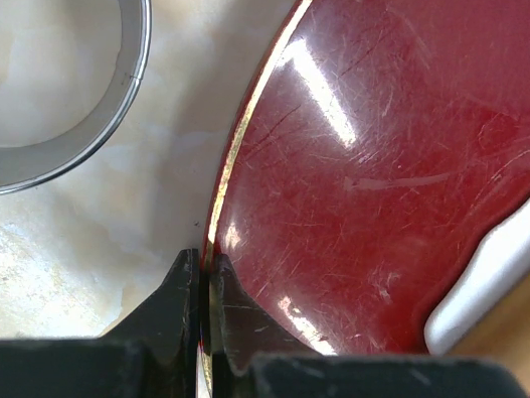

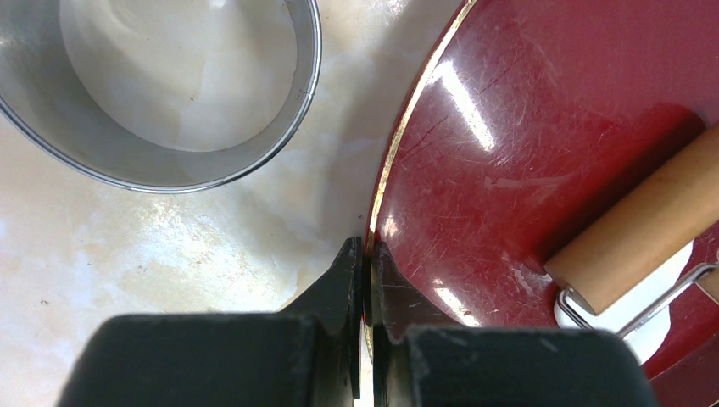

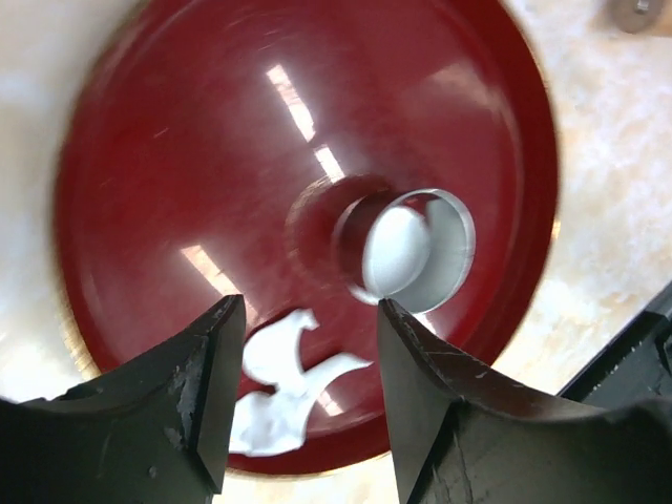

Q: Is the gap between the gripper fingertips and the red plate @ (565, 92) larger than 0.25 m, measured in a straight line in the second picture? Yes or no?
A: No.
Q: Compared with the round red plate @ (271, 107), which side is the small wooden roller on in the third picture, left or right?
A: right
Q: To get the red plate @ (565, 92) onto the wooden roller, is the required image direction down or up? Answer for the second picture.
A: down
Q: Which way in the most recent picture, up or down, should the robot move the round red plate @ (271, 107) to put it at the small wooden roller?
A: up
